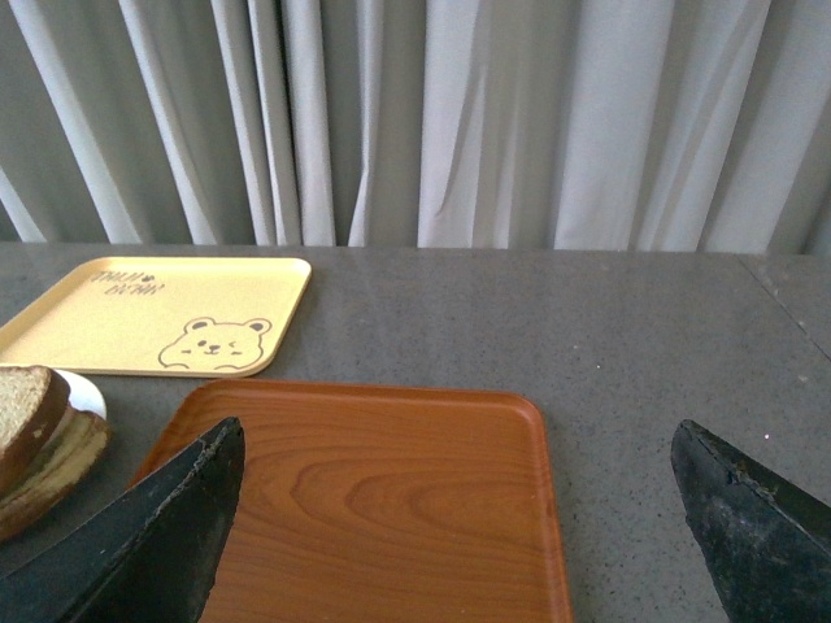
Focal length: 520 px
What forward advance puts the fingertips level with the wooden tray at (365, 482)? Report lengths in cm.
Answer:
The wooden tray at (365, 482) lies ahead of the gripper tips, along the gripper axis, by 19.5 cm.
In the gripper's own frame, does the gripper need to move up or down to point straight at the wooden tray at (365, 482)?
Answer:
To aim directly at the wooden tray at (365, 482), the end effector must shift, in its own frame, down.
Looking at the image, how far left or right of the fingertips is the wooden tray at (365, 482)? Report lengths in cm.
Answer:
With respect to the gripper tips, the lateral displacement of the wooden tray at (365, 482) is 4.6 cm left.
